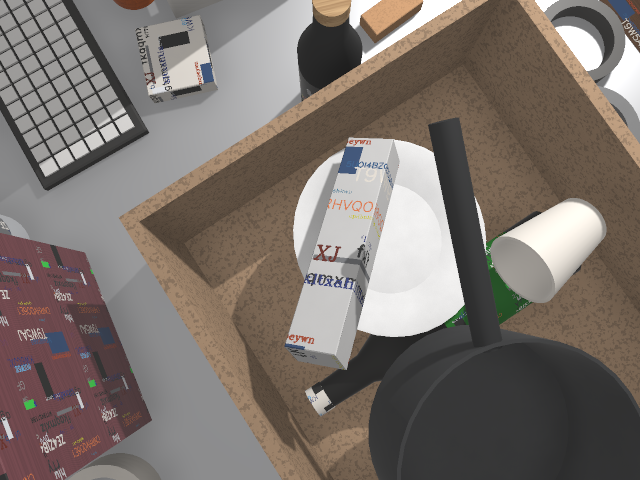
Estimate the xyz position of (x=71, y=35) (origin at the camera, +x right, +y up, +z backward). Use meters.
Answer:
(-0.280, 0.230, -0.678)

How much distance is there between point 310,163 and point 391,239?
145mm

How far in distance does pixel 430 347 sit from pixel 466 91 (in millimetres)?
321

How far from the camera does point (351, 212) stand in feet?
1.69

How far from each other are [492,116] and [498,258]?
0.643 feet

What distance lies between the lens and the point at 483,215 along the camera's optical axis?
669 millimetres

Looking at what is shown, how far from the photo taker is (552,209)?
0.55m

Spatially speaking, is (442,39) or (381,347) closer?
(442,39)

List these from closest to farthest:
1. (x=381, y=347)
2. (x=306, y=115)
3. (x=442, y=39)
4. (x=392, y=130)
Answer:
1. (x=306, y=115)
2. (x=442, y=39)
3. (x=381, y=347)
4. (x=392, y=130)

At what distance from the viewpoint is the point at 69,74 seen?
0.67m

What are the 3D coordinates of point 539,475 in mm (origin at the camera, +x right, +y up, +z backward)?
(205, -219, -561)

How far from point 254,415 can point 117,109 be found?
382 millimetres

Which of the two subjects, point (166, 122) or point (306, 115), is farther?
point (166, 122)

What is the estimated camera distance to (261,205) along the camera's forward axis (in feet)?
2.20

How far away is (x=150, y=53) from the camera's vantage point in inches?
26.18

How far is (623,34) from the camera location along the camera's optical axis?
2.200 ft

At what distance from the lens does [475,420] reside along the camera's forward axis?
555mm
